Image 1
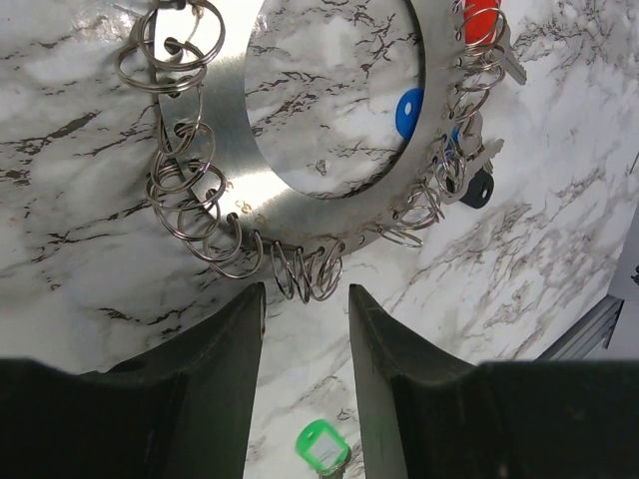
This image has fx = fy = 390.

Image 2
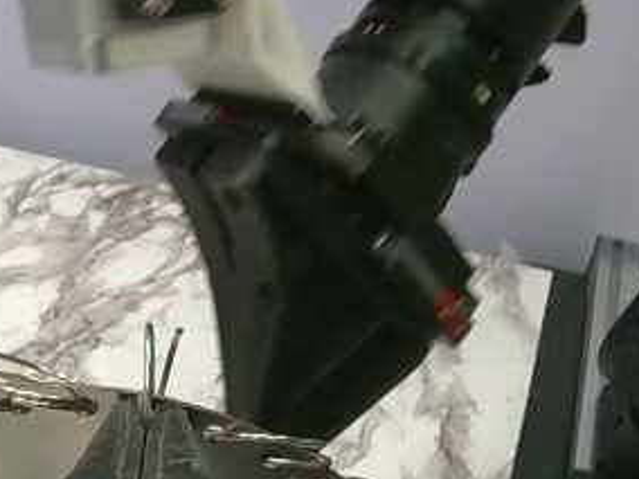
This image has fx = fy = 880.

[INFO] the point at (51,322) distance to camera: 0.659 meters
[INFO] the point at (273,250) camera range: 0.246 meters
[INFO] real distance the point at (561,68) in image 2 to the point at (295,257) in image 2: 0.569 meters
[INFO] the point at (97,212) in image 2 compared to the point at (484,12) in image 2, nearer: the point at (484,12) in image 2
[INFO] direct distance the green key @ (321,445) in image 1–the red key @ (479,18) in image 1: 0.238 meters
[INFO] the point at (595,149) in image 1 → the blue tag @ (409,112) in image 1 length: 0.255 meters
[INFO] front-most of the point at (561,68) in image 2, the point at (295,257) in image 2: the point at (295,257) in image 2
